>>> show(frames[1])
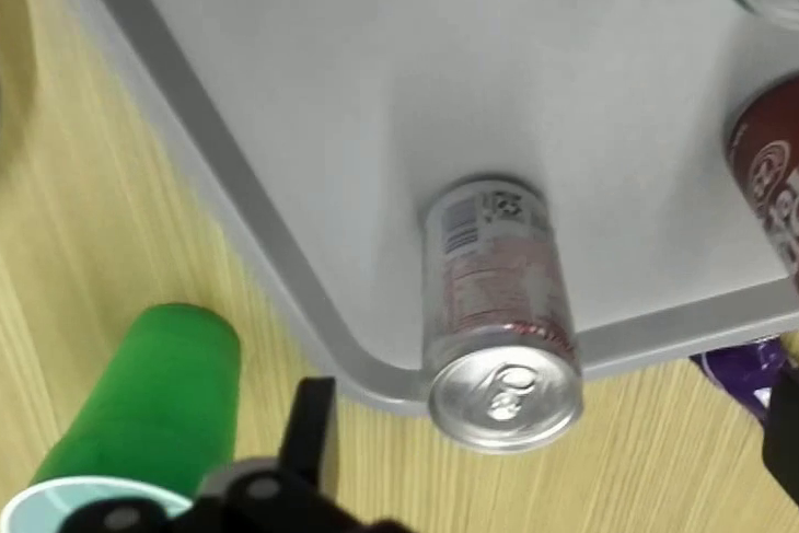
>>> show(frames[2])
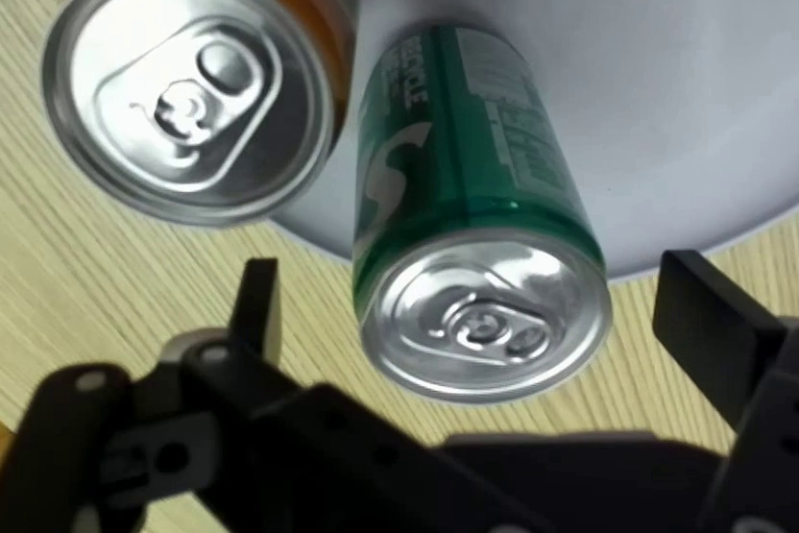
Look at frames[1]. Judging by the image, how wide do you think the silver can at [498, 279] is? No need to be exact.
2 inches
